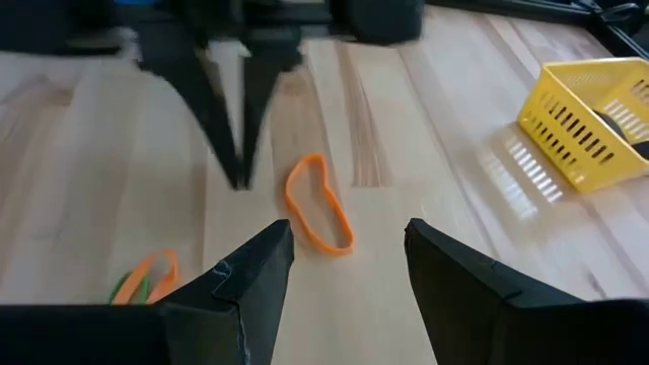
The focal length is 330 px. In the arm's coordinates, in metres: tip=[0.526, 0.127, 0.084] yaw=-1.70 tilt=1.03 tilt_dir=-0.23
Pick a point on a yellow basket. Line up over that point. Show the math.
Yellow basket: pixel (602, 85)
Spot straight below the gripper: (315, 314)
Error right in the picture ≈ 0.285 m
Error up in the picture ≈ 0.229 m
Picture right, in the arm's axes = (cos(yaw), sin(yaw)) = (cos(-1.70), sin(-1.70)) = (-0.129, -0.992)
Picture up, in the arm's axes = (-sin(yaw), cos(yaw)) = (0.992, -0.129)
Move = error right × picture right + error up × picture up = 0.285 × (-0.129, -0.992) + 0.229 × (0.992, -0.129) = (0.190, -0.312) m
New position = tip + move = (0.526, 0.127) + (0.190, -0.312) = (0.716, -0.185) m
Distance to move = √(0.190² + (-0.312)²) = 0.365 m
Lined up before the move (within 0.02 m)? 0.365 ≥ 0.02, so no
